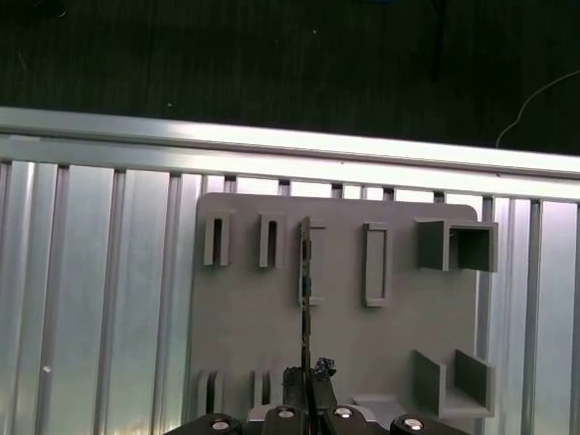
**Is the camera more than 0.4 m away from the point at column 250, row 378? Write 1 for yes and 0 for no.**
0

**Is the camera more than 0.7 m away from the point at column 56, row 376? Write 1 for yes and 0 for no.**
0

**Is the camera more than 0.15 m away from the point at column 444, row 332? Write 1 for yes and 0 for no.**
1

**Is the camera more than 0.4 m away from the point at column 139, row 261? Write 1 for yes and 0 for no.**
0

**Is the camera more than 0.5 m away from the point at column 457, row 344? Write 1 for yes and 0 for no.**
0

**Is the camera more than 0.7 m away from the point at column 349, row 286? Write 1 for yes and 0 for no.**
0

